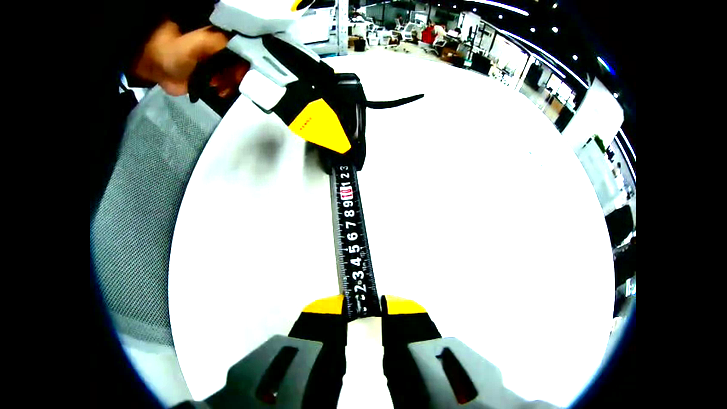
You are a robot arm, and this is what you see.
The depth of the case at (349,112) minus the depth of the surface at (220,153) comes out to -6.1 cm.
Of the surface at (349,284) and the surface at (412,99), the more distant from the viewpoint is the surface at (412,99).
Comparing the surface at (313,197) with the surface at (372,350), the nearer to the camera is the surface at (372,350).
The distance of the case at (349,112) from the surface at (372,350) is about 19.0 cm.
